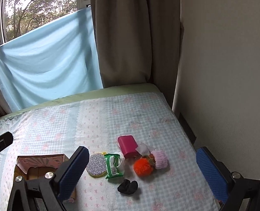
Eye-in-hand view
**distance camera the green wipes pack at pixel 113,166
Reply in plain English.**
Judging by eye, the green wipes pack at pixel 113,166 is 43.5 cm from the camera.

**What's the distance from my viewpoint to the wall at pixel 245,73? Reply in plain English.**
Measured from the camera, the wall at pixel 245,73 is 31.4 cm away.

**Given the black scrunchie at pixel 128,186 and the magenta block at pixel 128,146, return the one farther from the camera. Reply in plain English.**
Of the black scrunchie at pixel 128,186 and the magenta block at pixel 128,146, the camera is farther from the magenta block.

**Where along the depth axis is the orange pompom at pixel 143,166, counting from the camera? Reply in plain English.**
The orange pompom at pixel 143,166 lies at roughly 42.2 cm from the camera.

**From the camera, how far is the spot at 216,146? Reply in plain English.**
The spot at 216,146 appears at a camera distance of 53.1 cm.

**Camera distance of the pink scrunchie at pixel 160,158? Reply in plain English.**
Measured from the camera, the pink scrunchie at pixel 160,158 is 44.7 cm away.

**Let me know the depth of the spot at 36,144. Reply in plain English.**
The estimated depth of the spot at 36,144 from the camera is 57.9 cm.

**Is the spot at 239,53 nearer than 17 cm to the camera or not? True or false?**
false

